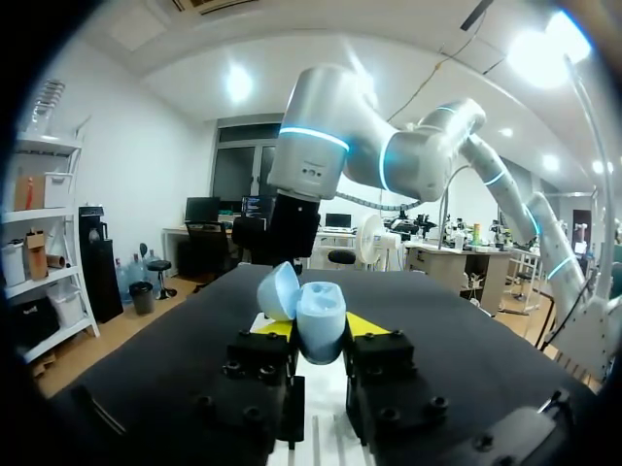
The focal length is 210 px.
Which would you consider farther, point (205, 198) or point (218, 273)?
point (205, 198)

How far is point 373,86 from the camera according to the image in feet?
5.897

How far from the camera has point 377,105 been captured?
219.7 centimetres

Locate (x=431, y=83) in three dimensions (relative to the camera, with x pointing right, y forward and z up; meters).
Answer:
(1.200, 1.474, 1.658)

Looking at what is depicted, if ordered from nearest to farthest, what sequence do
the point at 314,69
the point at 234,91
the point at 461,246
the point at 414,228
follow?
the point at 314,69, the point at 461,246, the point at 414,228, the point at 234,91

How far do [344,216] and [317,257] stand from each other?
614 mm

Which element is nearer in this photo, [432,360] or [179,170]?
[432,360]

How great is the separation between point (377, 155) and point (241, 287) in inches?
17.01

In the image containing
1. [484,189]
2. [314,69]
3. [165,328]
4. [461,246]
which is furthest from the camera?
[484,189]

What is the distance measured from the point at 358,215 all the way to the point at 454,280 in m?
1.638

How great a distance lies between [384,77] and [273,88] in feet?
4.174

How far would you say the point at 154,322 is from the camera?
0.793 feet

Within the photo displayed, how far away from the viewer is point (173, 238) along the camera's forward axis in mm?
2255

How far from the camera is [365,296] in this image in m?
0.472

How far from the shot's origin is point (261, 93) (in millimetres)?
2000

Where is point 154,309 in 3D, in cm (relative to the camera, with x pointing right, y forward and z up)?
(-156.2, 136.0, -67.8)

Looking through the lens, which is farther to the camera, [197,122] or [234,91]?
[197,122]

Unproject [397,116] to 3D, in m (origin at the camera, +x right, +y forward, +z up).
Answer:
(1.104, 2.383, 1.723)

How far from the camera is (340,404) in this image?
152mm

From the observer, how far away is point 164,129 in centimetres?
174.0

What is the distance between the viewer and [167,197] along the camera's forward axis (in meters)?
2.070

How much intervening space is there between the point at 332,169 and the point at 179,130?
9.758 ft

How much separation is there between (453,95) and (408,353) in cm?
271.0
